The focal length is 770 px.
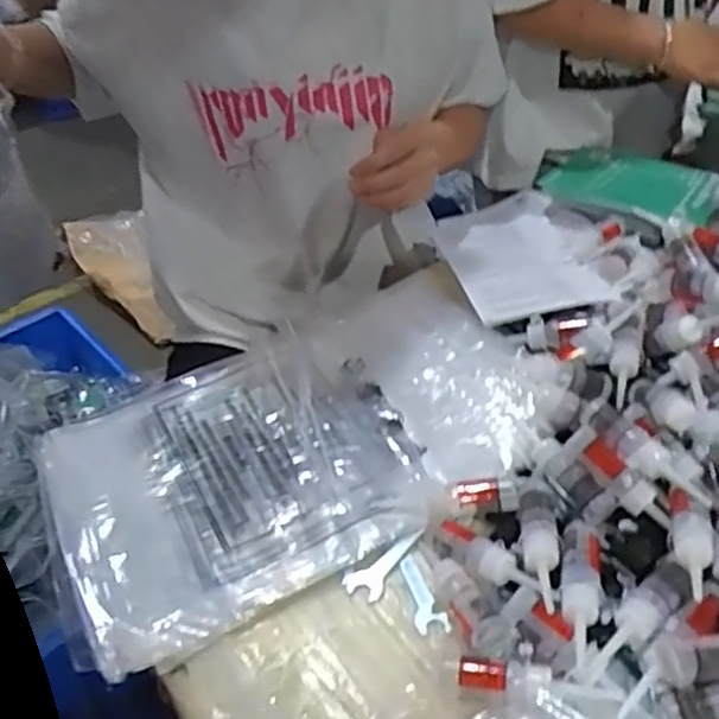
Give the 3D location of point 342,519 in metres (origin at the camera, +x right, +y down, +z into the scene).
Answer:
(-0.013, 0.124, 0.597)

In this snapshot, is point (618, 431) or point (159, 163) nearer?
point (618, 431)

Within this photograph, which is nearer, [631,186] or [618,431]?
[618,431]

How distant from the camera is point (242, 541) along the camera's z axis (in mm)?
598

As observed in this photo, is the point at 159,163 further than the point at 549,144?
No

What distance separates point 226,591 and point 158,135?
1.800 feet

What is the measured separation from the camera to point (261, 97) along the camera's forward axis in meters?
0.81

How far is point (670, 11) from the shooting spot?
0.96 m

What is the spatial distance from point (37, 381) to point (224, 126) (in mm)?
576

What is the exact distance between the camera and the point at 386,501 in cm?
60.4

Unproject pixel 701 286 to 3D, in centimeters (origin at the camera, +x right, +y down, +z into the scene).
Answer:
(30.9, -6.6, 69.5)

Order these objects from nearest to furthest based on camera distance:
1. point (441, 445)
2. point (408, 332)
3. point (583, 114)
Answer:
point (441, 445) → point (408, 332) → point (583, 114)

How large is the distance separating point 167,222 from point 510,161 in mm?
468

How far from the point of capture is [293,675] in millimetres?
533

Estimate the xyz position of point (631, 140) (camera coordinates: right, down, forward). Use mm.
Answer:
(380, -305, 1073)

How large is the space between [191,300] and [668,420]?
0.59 meters

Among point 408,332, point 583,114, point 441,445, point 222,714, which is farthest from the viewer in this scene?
point 583,114

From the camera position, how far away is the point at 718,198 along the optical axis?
0.84m

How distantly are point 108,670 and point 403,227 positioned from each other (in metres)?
0.62

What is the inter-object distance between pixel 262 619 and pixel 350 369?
0.848 feet

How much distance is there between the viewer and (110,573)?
23.82 inches

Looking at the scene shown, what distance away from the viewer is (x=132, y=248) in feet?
6.57

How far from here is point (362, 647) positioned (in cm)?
54.2
